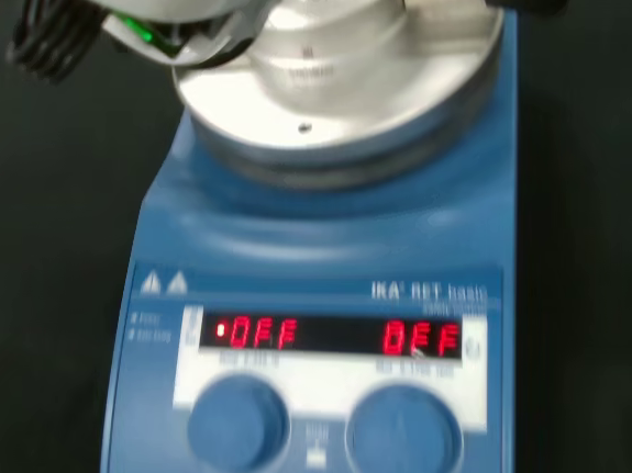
what is distance of pixel (584, 348) to the camera
Report lengths in cm. about 28.1 cm
Pixel (528, 231) farther than pixel (458, 409) by in cm? about 8.4 cm
depth of pixel (609, 198)
Report lengths in cm. about 31.8 cm
Estimate how far from the lens pixel (237, 182) is. Report lengths in cm. about 29.7 cm
Give the depth of pixel (109, 363) relative to the camera. Report lengths in cm. about 32.3 cm
For the log: distance between pixel (584, 348) and pixel (237, 182) in cm? about 16.2 cm
What depth does the camera see pixel (153, 432) at in cm? about 25.9 cm
Using depth, how far is pixel (528, 231) from pixel (153, 432) in cm? about 18.9 cm
